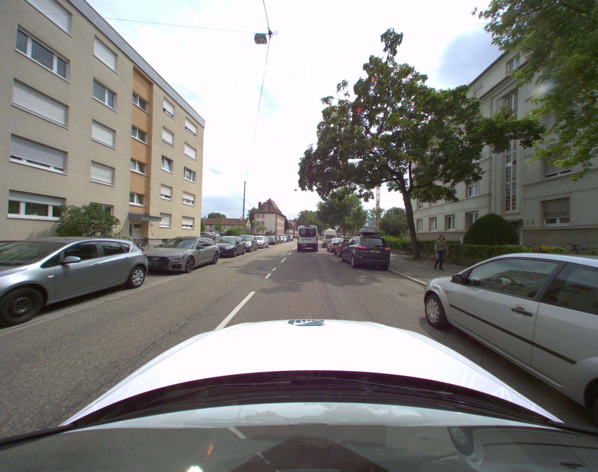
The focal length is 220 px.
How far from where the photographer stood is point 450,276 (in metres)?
3.39

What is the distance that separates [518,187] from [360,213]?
17.4 metres

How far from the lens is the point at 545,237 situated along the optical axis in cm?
1442

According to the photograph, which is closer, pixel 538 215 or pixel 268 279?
pixel 268 279

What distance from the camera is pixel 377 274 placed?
9.53 m

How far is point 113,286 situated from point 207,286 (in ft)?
7.53

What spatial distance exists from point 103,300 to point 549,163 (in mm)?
11701

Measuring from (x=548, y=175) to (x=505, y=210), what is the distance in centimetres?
362

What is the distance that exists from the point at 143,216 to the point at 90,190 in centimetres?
371

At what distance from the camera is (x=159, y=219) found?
65.0ft

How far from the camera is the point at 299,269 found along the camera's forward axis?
9.91 metres

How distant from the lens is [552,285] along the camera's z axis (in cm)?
225

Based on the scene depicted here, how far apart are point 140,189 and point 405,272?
21667 millimetres

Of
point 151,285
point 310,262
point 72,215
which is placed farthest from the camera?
point 72,215

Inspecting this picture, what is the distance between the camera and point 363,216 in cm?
3272

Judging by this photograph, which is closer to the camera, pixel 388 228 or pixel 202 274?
pixel 202 274

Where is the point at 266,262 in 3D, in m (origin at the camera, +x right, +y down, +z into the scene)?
(-2.11, 1.58, 12.91)

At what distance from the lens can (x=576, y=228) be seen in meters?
12.8

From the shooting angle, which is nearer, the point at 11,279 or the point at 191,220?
the point at 11,279

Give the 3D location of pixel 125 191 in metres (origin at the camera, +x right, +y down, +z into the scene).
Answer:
(-13.95, -3.37, 17.60)

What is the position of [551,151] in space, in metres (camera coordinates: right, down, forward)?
(5.97, -1.98, 5.39)

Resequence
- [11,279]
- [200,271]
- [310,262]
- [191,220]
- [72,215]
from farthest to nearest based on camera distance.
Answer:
1. [191,220]
2. [72,215]
3. [310,262]
4. [200,271]
5. [11,279]

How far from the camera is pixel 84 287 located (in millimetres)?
5083
